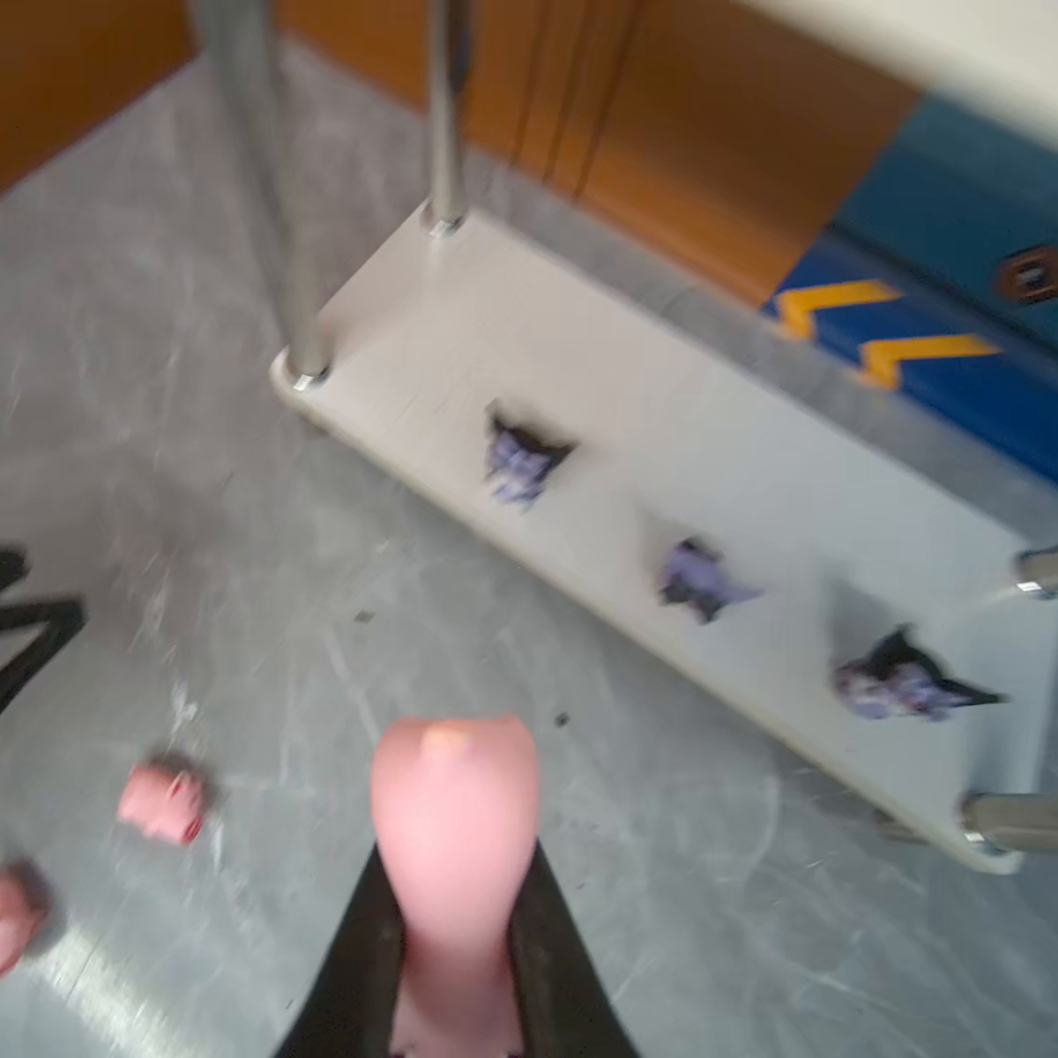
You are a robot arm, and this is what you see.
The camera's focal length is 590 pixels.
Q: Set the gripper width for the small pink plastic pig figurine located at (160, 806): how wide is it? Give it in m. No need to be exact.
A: Just about 0.04m.
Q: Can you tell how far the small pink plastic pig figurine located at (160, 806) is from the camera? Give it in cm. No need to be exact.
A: Somewhere near 32cm.
